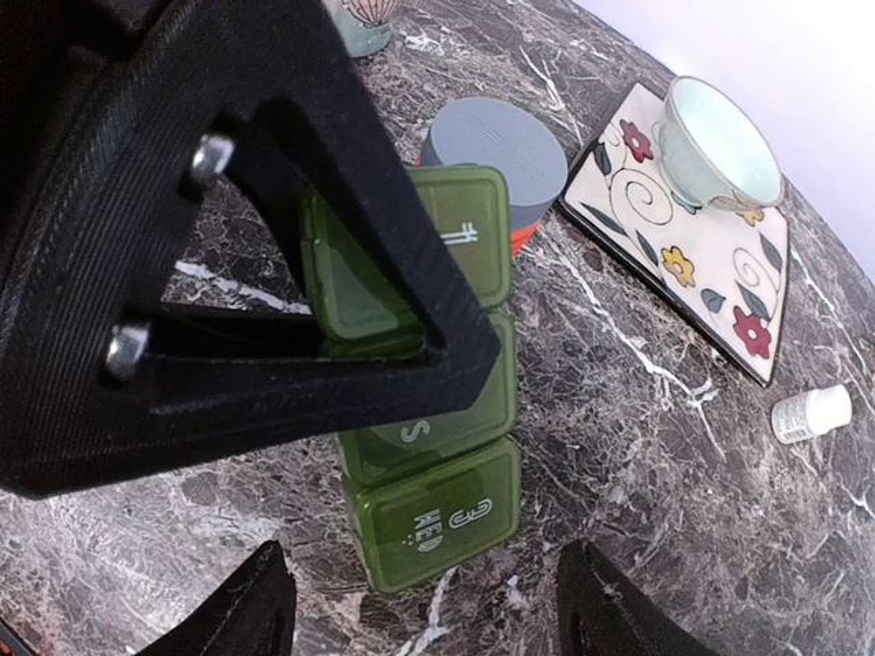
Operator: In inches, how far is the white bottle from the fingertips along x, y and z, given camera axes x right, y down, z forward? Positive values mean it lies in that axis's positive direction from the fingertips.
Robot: (10.6, 0.4, 6.1)
